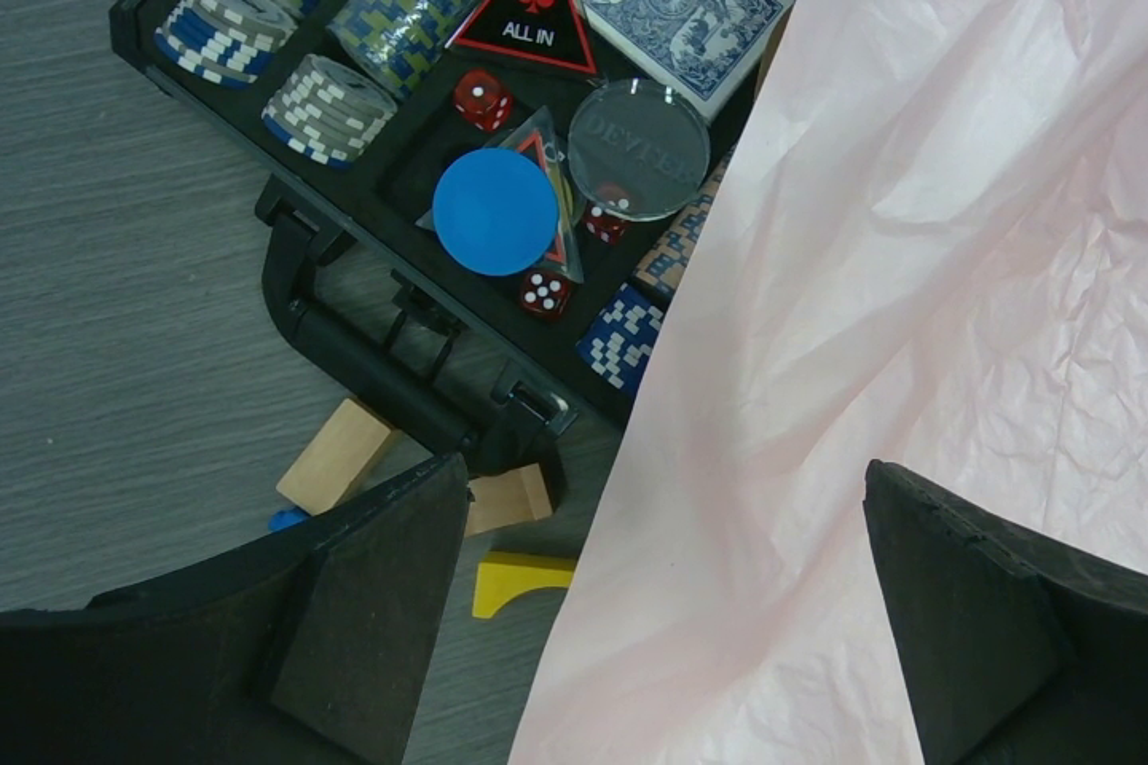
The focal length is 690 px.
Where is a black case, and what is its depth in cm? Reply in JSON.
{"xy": [330, 207], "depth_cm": 27.2}
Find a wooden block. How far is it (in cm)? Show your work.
Pixel: (354, 439)
Edge pixels: (301, 507), (373, 416)
Size in the image = √((373 - 301)² + (507 - 416)²) = 116 px
Physical size ≈ 5.0 cm
Distance from the camera = focal length × physical size / size in the image = 690 × 5.0 / 116 = 29.7 cm
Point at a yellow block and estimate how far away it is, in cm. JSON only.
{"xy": [514, 574], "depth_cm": 30.3}
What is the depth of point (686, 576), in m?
0.24
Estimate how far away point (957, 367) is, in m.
0.33
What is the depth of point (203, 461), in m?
0.32
